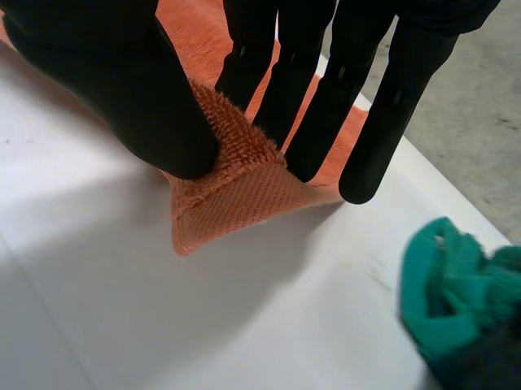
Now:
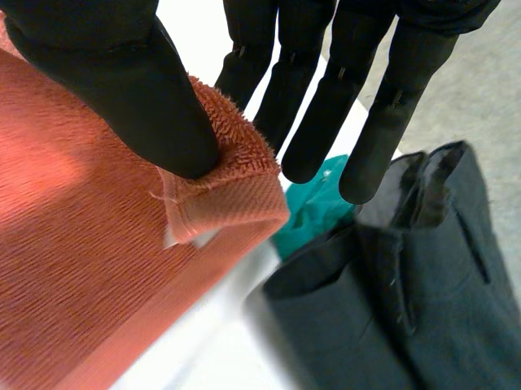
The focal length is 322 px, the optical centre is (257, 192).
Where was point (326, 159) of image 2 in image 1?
[427, 223]
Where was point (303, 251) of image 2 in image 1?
[485, 355]
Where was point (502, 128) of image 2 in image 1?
out of view
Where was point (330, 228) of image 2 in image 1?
[508, 318]
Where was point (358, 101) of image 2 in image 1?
[432, 162]
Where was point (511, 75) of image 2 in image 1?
out of view
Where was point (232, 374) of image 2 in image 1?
out of view
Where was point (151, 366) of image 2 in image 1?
out of view
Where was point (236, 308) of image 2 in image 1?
out of view
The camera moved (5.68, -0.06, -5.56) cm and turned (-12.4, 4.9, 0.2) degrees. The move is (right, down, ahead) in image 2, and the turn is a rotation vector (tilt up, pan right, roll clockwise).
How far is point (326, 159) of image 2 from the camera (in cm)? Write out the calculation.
Same point in image 1: (427, 223)
Lens distortion: small
With the camera's turn undone = (427, 223) rotated by (12.4, -4.9, -0.2) degrees = (394, 153)
Shift in x = 394 - 326 = 68 px
Pixels from centre = 394 - 257 = 137 px
Depth = (focal length * move right - pixels from centre * move ahead) / shift = (322 * 5.68 - 137 * (-5.56)) / 68 = (1828.96 - (-761.72)) / 68 = 2590.68 / 68 = 38.1 cm
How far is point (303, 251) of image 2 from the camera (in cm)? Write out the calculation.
Same point in image 1: (485, 355)
Lens distortion: small
With the camera's turn undone = (485, 355) rotated by (12.4, -4.9, -0.2) degrees = (431, 268)
Shift in x = 431 - 303 = 128 px
Pixels from centre = 431 - 257 = 174 px
Depth = (focal length * move right - pixels from centre * move ahead) / shift = (322 * 5.68 - 174 * (-5.56)) / 128 = (1828.96 - (-967.44)) / 128 = 2796.4 / 128 = 21.8 cm
